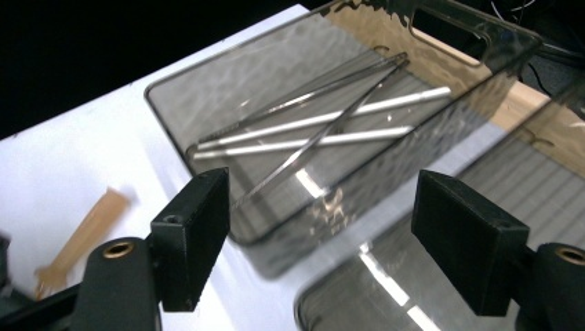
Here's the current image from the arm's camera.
Question: Estimate the camera's range to the bin floor seen at (359,124). Tell me briefly.
Answer: I'd estimate 28.2 cm.

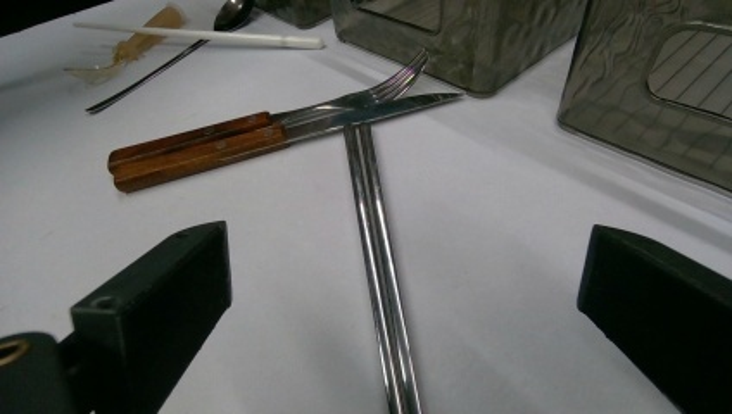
Question: Estimate the camera's range to the wooden-handled knife seen at (258,144). Tell me briefly.
Answer: I'd estimate 21.2 cm.

